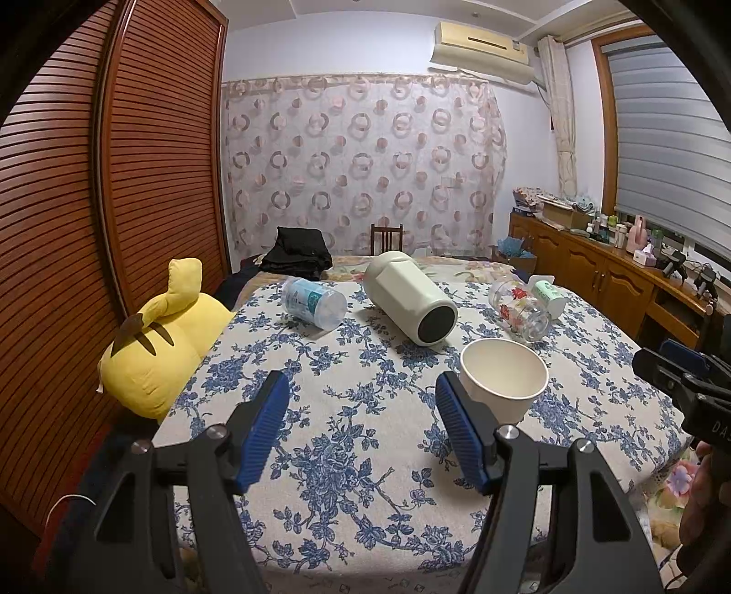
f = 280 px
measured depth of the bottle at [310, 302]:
0.360 meters
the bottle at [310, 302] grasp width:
0.053 meters
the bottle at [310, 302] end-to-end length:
0.097 meters
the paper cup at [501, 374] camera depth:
0.201 meters
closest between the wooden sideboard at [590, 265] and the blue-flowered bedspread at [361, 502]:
The blue-flowered bedspread
